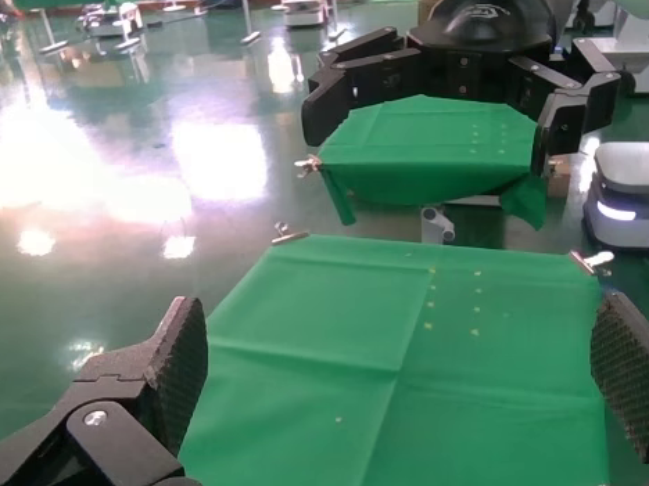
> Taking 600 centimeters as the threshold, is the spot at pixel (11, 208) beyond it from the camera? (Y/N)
N
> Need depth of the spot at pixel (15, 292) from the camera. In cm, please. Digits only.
254.8
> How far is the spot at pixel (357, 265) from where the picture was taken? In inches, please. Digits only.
44.0
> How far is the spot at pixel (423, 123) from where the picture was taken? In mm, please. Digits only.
1899
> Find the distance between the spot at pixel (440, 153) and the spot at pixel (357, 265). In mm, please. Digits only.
687
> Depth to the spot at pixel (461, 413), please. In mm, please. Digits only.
783
